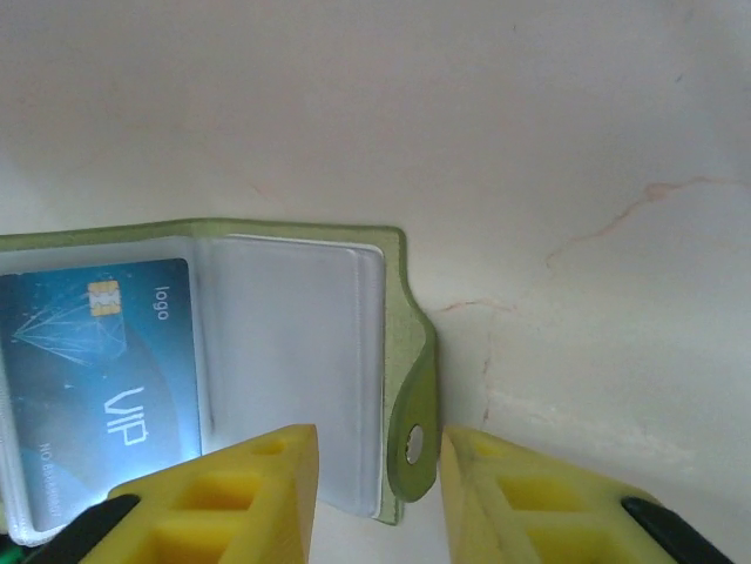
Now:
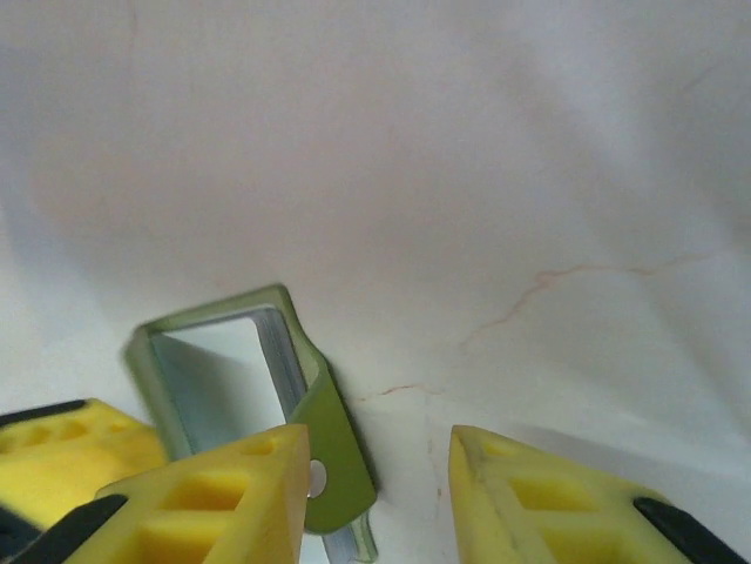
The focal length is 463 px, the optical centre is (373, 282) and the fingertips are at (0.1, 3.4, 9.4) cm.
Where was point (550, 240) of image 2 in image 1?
[667, 154]
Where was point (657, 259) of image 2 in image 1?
out of view
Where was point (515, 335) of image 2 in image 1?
[609, 248]
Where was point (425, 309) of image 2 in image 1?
[516, 222]
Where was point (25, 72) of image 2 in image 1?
out of view
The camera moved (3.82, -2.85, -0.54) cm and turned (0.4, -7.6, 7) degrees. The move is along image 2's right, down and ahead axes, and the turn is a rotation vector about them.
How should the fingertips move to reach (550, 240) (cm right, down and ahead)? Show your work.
In image 1: (667, 154)
Lens distortion: small
With the camera's turn undone = (667, 154) rotated by (-0.4, 7.6, -7) degrees = (740, 103)
Parallax in x = 740 - 550 = 190 px
Pixels from centre = 740 - 373 = 367 px
Depth = (focal length × move right - pixels from centre × move ahead) / parallax = (463 × 3.82 - 367 × (-0.54)) / 190 = (1768.66 - (-198.18)) / 190 = 1966.84 / 190 = 10.4 cm
Right of the camera = (x - centre x) × depth / focal length = (550 - 373) × 10.4 / 463 = 4.0 cm
Down from the camera = (y - centre y) × depth / focal length = (240 - 282) × 10.4 / 463 = -0.9 cm
Offset = (right, down, depth) - fingertips = (4.0, -0.9, 10.4) - (0.1, 3.4, 9.4) = (3.9, -4.3, 1.0) cm
Between the fingers? no
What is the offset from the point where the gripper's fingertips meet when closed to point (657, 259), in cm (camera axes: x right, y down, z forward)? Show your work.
In image 1: out of view, so can't triangulate
Depth by eye ≈ 9.0 cm
Right of the camera = (x - centre x) × depth / focal length = (657 - 373) × 9.0 / 463 = 5.5 cm
Down from the camera = (y - centre y) × depth / focal length = (259 - 282) × 9.0 / 463 = -0.4 cm
Offset = (right, down, depth) - fingertips = (5.5, -0.4, 9.0) - (0.1, 3.4, 9.4) = (5.4, -3.8, -0.4) cm
Between the fingers? no
